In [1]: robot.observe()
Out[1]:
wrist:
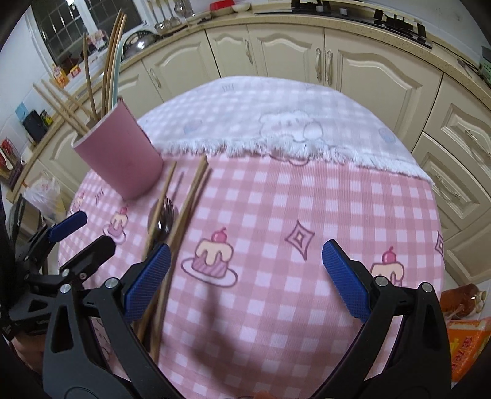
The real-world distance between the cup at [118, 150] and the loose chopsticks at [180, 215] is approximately 9.9 centimeters.
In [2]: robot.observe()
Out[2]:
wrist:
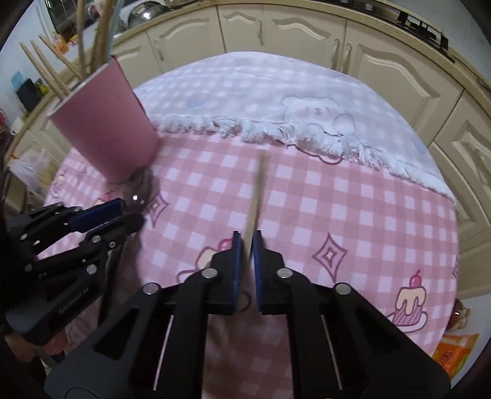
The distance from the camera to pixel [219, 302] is 6.2 centimeters.
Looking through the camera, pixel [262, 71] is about 22.9 centimeters away.
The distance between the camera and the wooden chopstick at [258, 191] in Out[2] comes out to 14.5 centimeters.
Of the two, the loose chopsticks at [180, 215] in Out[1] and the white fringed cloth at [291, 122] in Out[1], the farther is the white fringed cloth.
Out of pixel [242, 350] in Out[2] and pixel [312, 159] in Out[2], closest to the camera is pixel [242, 350] in Out[2].
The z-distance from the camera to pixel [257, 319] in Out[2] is 10.1 centimeters.
